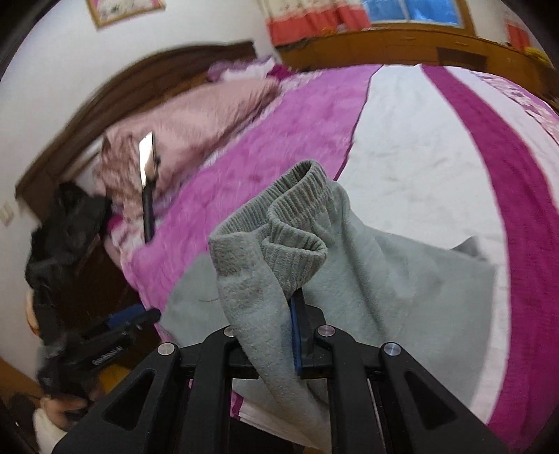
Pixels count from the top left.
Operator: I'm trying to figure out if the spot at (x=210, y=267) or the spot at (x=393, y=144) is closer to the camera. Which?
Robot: The spot at (x=210, y=267), it seems.
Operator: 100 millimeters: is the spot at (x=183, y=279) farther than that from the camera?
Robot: yes
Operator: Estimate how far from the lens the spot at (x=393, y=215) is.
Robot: Looks like 253 millimeters.
